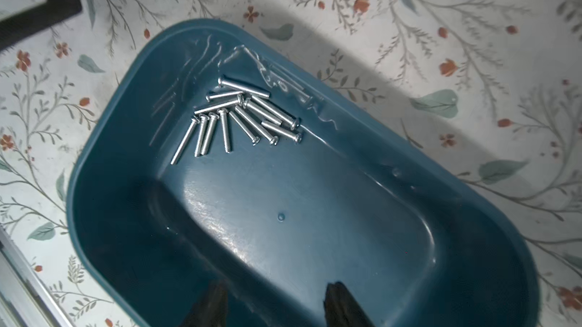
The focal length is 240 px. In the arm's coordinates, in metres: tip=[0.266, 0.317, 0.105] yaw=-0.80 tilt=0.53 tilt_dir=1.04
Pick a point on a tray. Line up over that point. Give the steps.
Tray: pixel (285, 218)
Going straight down, the gripper lands at: (300, 231)
Offset right in the image: about -0.012 m
Offset up in the image: about 0.009 m
Image right, in the arm's axes = (cos(yaw), sin(yaw)) = (cos(-0.80), sin(-0.80)) = (0.697, -0.717)
Image up, in the arm's axes = (-sin(yaw), cos(yaw)) = (0.717, 0.697)
Move = offset right * image right + offset up * image up = -0.012 * (0.697, -0.717) + 0.009 * (0.717, 0.697) = (-0.002, 0.015) m
Goal = tip + move = (0.266, 0.317) + (-0.002, 0.015) = (0.264, 0.332) m
Length of the move = sqrt((-0.002)^2 + 0.015^2) = 0.015 m
Already lined up (within 0.02 m)? 0.015 < 0.02, so yes
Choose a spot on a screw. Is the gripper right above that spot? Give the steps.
Screw: pixel (268, 125)
Going straight down, the gripper lands at: (300, 231)
Offset right in the image: about -0.025 m
Offset up in the image: about 0.077 m
Image right, in the arm's axes = (cos(yaw), sin(yaw)) = (cos(-0.80), sin(-0.80)) = (0.697, -0.717)
Image up, in the arm's axes = (-sin(yaw), cos(yaw)) = (0.717, 0.697)
Move = offset right * image right + offset up * image up = -0.025 * (0.697, -0.717) + 0.077 * (0.717, 0.697) = (0.038, 0.072) m
Goal = tip + move = (0.266, 0.317) + (0.038, 0.072) = (0.304, 0.389) m
Length of the move = sqrt(0.038^2 + 0.072^2) = 0.081 m
Lined up (within 0.02 m)? 0.081 >= 0.02, so no
